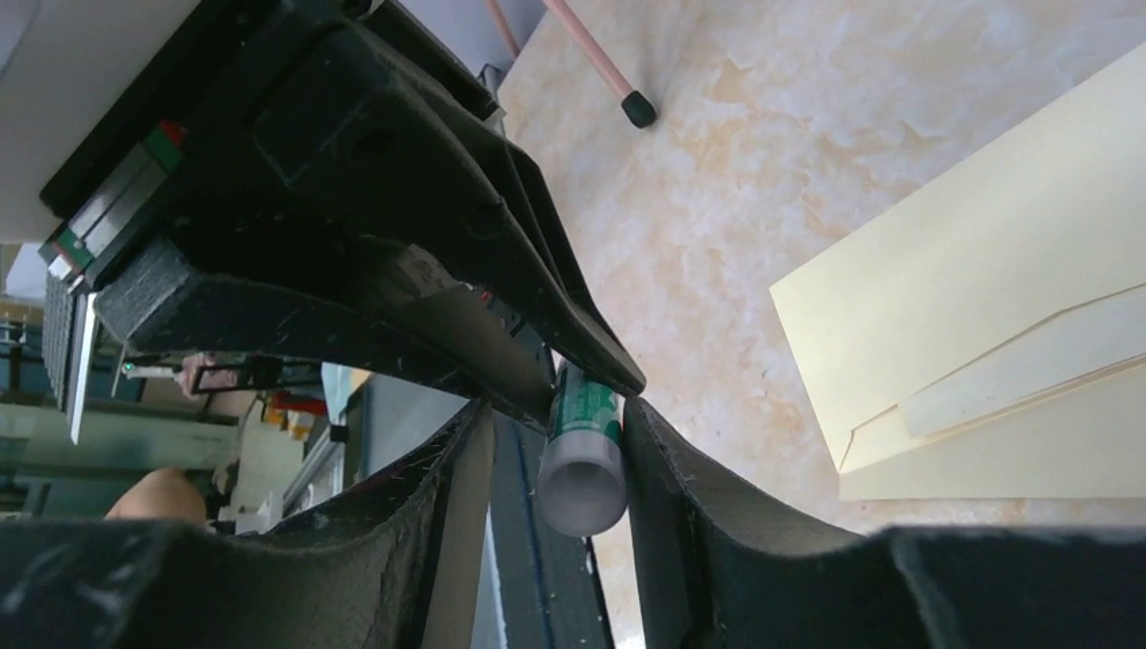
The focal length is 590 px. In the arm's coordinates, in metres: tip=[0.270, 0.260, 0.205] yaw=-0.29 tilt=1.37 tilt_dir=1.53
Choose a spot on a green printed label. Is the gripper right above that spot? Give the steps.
Green printed label: at (587, 399)
Spot straight below the gripper: (558, 409)
Offset right in the picture ≈ 0.006 m
Offset up in the picture ≈ 0.002 m
Picture right, in the arm's axes = (cos(yaw), sin(yaw)) = (cos(-0.29), sin(-0.29)) = (0.958, -0.286)
Picture up, in the arm's axes = (-sin(yaw), cos(yaw)) = (0.286, 0.958)
Move = offset right · picture right + offset up · picture up = 0.006 · (0.958, -0.286) + 0.002 · (0.286, 0.958) = (0.006, 0.000) m
New position = tip + move = (0.270, 0.260) + (0.006, 0.000) = (0.276, 0.260) m
Length of the move = √(0.006² + 0.000²) = 0.006 m
Lined up (within 0.02 m)? 0.006 < 0.02, so yes
